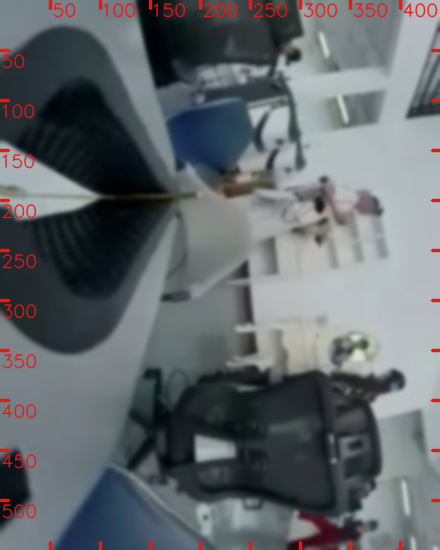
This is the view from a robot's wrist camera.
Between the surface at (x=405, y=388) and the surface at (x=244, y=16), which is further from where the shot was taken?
The surface at (x=405, y=388) is the farther one.

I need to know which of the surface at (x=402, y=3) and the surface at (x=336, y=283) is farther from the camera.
My answer is the surface at (x=336, y=283).

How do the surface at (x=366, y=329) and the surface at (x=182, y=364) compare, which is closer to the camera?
The surface at (x=182, y=364).

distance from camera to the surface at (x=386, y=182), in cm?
279 centimeters, roughly.

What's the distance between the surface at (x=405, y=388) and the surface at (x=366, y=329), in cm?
Around 87 centimeters.

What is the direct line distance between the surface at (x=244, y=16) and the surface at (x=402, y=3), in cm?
I'd say 208 centimeters.

